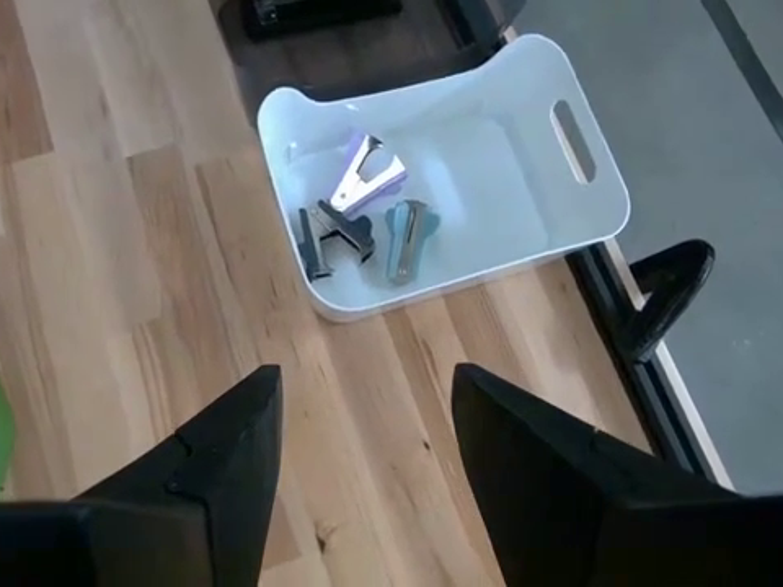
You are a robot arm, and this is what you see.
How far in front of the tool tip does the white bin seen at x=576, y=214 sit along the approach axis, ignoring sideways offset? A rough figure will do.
Around 10 inches forward.
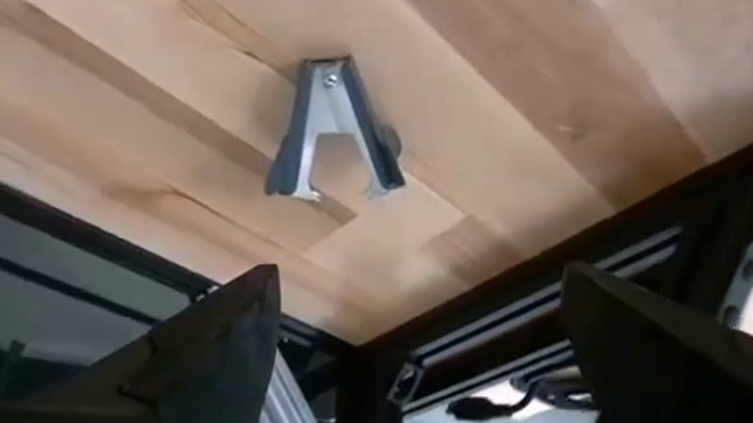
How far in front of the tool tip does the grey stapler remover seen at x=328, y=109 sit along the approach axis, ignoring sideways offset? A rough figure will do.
Around 4 inches forward.
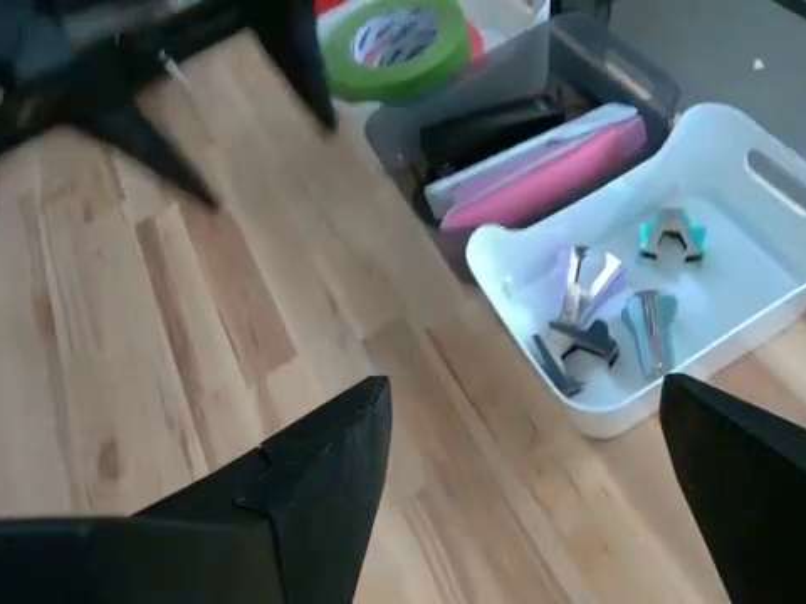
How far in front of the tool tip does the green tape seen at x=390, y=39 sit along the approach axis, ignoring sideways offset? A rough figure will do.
Around 16 inches forward.
